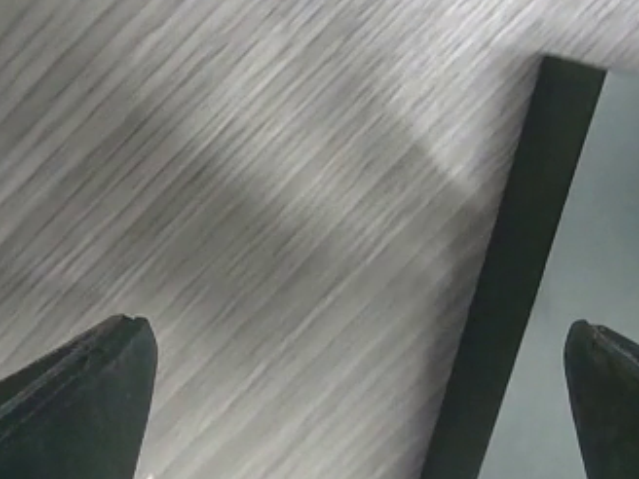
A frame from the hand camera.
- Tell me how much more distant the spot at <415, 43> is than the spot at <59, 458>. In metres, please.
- 0.054 m
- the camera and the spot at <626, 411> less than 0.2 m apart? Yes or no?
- yes
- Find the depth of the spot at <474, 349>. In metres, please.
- 0.181 m
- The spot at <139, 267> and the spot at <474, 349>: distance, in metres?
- 0.080 m
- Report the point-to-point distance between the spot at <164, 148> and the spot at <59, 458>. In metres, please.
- 0.069 m
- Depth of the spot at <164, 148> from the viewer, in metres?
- 0.156 m
